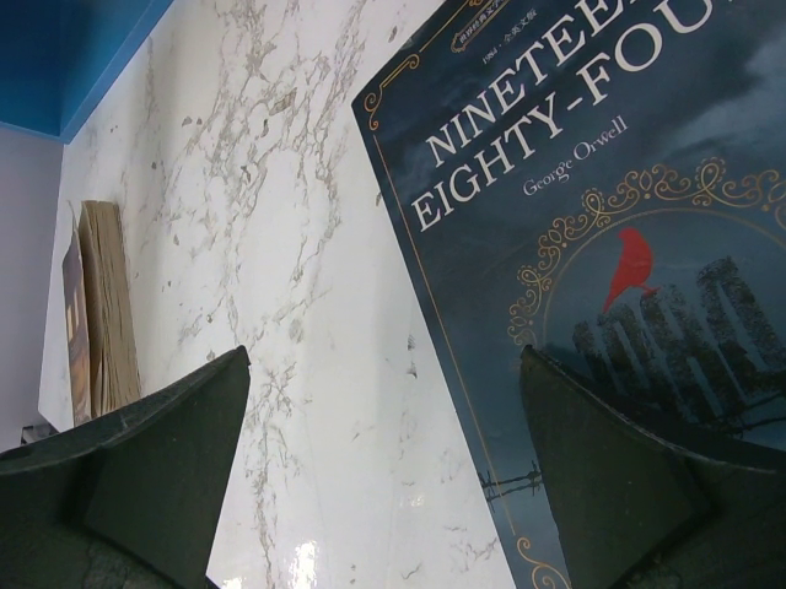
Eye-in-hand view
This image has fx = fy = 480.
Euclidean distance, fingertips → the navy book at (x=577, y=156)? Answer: 86mm.
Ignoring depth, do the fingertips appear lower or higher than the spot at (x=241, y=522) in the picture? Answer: Higher.
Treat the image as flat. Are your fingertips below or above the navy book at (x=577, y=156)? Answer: Below.
